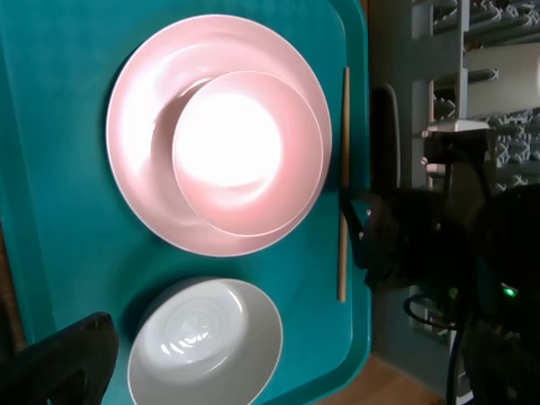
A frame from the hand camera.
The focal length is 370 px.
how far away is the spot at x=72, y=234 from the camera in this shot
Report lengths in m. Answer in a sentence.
The image puts the spot at x=72, y=234 at a depth of 0.267 m.

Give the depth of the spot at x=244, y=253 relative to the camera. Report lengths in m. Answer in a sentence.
In camera coordinates, the spot at x=244, y=253 has a depth of 0.307 m.

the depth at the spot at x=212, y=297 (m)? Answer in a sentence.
The spot at x=212, y=297 has a depth from the camera of 0.316 m.

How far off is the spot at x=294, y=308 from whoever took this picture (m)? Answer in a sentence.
The spot at x=294, y=308 lies at roughly 0.363 m from the camera.

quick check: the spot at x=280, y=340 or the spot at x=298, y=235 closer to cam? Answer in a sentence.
From the camera's viewpoint, the closer of the spot at x=280, y=340 and the spot at x=298, y=235 is the spot at x=280, y=340.

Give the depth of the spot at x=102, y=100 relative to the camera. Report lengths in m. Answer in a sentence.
Measured from the camera, the spot at x=102, y=100 is 0.265 m away.

